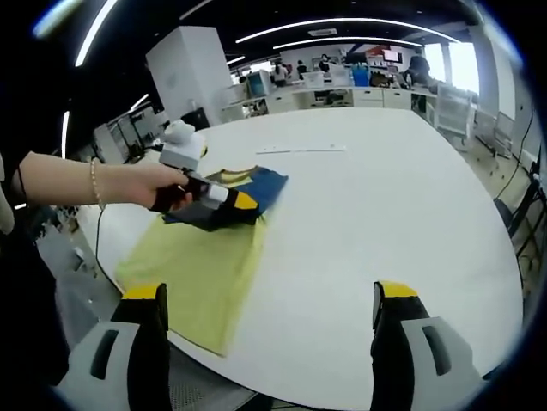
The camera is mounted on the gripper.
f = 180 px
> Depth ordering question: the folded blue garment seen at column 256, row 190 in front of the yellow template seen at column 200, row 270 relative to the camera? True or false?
false
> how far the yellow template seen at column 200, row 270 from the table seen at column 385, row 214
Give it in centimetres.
roughly 33.8 cm
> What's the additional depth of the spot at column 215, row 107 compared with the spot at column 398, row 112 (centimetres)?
Roughly 193.7 cm farther from the camera.
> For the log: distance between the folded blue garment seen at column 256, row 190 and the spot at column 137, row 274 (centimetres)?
roughly 34.2 cm
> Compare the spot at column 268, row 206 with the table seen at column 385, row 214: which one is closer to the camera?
The table seen at column 385, row 214 is closer.
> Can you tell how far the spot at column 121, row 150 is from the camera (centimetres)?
I'd say 406.8 cm.
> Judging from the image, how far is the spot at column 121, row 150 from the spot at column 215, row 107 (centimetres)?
roughly 408.3 cm
